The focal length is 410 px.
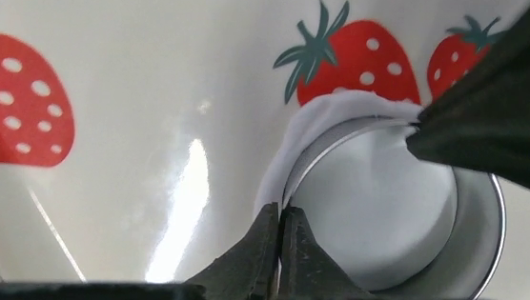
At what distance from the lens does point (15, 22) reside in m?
0.156

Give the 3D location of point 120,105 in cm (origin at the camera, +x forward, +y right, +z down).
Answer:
(16.1, -5.4, -1.6)

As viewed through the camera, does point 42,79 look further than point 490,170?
Yes

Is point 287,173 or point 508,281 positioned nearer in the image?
point 287,173

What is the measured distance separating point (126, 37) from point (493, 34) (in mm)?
145

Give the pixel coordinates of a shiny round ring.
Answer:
(479, 223)

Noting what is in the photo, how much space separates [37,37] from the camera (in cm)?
15.6

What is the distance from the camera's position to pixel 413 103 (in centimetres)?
16.8

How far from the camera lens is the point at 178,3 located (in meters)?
0.155

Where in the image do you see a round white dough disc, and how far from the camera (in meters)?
(378, 198), 0.165 meters

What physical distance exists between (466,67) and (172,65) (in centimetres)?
11.8

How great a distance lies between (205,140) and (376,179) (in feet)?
0.231

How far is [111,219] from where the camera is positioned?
6.67 inches

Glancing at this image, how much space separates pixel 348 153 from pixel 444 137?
0.164ft

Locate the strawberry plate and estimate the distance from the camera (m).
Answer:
(120, 79), 0.159 m

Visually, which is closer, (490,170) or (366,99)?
(490,170)

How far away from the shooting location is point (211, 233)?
17.3 centimetres

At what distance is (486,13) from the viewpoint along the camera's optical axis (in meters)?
0.161

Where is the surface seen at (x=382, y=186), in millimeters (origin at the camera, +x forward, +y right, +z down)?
(164, 48, 15)

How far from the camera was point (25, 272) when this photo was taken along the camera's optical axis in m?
0.174
